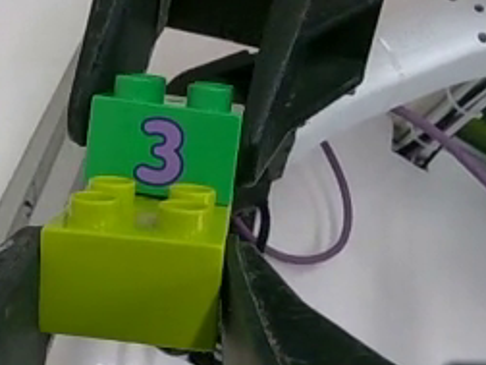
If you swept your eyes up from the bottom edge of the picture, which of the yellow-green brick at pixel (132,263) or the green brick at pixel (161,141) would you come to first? the yellow-green brick
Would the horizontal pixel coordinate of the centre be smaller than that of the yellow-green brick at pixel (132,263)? no
